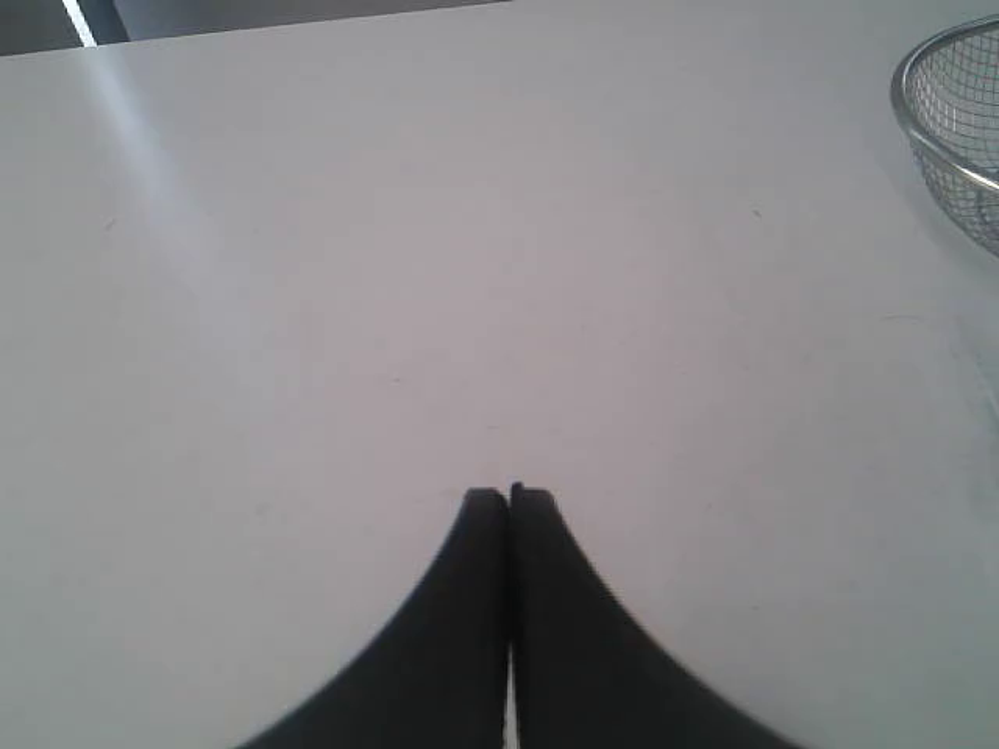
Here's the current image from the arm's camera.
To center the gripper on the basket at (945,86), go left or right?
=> right
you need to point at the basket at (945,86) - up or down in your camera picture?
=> up
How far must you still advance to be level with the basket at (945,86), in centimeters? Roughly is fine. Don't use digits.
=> thirty-two centimetres
